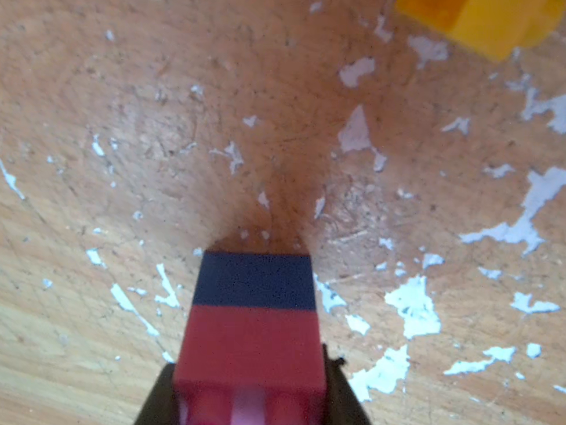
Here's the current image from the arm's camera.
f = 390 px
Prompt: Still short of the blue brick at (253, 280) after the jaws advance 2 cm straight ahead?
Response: no

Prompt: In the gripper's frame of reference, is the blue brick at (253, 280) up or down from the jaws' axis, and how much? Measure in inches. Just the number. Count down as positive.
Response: -0.9

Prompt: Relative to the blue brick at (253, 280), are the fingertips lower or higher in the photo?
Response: lower

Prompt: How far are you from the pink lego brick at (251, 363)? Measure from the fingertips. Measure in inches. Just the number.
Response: 0.9

